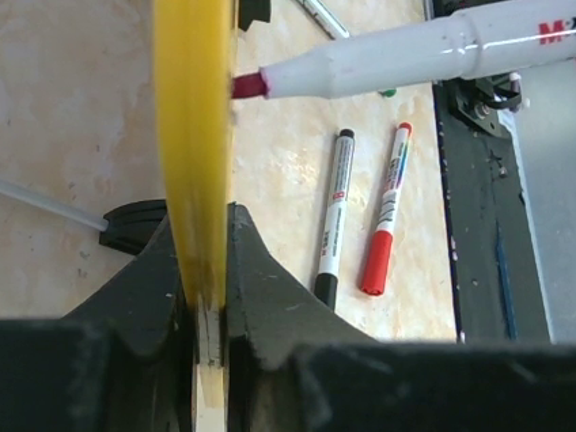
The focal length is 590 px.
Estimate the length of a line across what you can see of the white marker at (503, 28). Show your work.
Actual span ≈ 1.1 cm
Endpoints: (498, 1), (512, 70)
Span in the image = √((512 - 498)² + (70 - 1)²) = 70 px
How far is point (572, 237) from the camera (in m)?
0.55
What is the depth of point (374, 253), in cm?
33.9
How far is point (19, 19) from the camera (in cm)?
24.8
